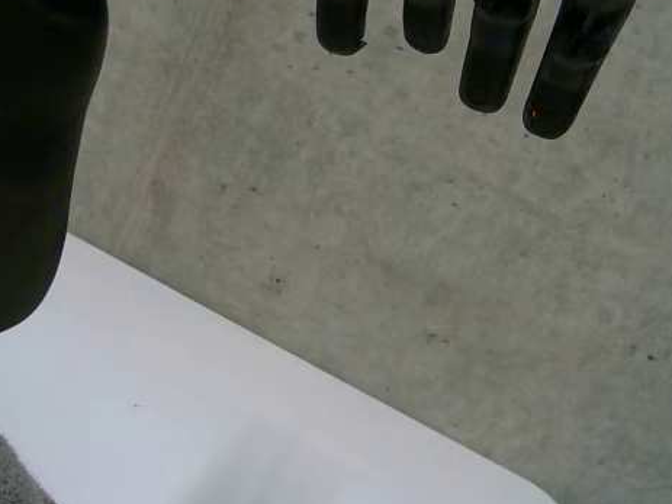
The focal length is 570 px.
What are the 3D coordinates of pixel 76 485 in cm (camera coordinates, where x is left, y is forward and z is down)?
(18.1, 39.0, 16.3)

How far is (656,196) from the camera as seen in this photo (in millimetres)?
639

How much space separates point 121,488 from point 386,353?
15.18 inches

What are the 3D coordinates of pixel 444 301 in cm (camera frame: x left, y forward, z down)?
(-13.1, 69.8, 6.0)

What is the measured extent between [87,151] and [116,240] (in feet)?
0.40

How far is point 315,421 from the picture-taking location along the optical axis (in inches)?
24.31

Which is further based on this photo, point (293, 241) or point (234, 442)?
point (293, 241)

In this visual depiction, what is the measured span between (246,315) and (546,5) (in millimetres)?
503

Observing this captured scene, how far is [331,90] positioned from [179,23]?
0.662 feet

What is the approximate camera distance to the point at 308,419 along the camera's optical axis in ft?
2.02

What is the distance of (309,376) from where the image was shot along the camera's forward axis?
702mm

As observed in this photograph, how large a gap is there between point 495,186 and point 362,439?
0.32 m

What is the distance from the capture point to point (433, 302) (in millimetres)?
700

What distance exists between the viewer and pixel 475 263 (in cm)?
68.3

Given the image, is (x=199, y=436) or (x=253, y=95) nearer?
(x=199, y=436)

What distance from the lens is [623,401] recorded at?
690mm

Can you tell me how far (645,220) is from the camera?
2.119 feet

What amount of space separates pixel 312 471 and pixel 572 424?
35.3 cm

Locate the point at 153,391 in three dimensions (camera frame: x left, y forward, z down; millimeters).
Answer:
(169, 523, 129)

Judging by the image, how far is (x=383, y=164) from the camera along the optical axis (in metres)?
0.68
